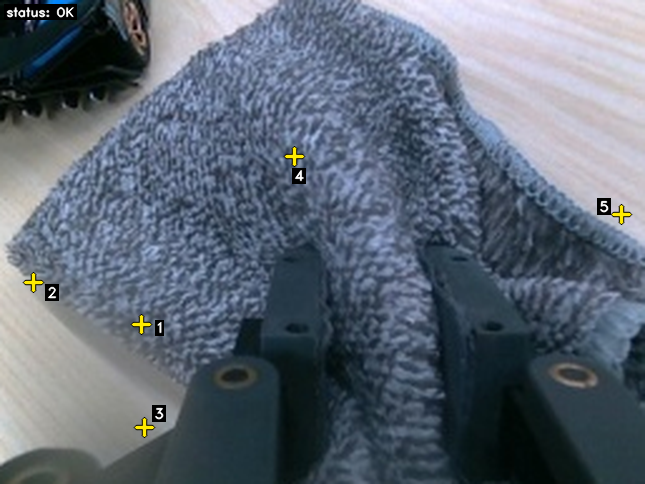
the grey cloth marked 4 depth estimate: 99 millimeters
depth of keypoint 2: 138 millimeters
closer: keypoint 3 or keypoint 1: keypoint 1
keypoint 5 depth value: 129 millimeters
